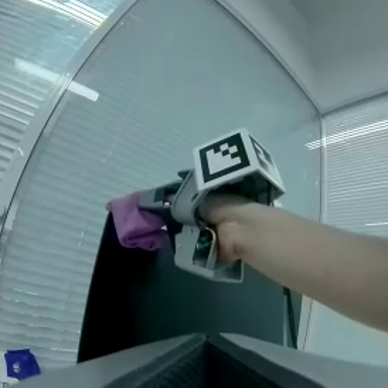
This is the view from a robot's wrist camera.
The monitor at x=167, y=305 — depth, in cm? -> 33.3 cm
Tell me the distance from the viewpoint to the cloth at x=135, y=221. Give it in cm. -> 29.2 cm
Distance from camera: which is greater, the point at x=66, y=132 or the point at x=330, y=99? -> the point at x=330, y=99
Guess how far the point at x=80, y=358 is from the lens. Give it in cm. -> 23.5 cm
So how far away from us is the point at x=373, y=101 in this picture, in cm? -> 107.9 cm
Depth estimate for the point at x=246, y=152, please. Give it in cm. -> 21.7 cm
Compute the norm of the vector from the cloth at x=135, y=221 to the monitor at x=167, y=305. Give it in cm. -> 16.1 cm
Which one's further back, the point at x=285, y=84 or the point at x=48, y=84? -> the point at x=285, y=84
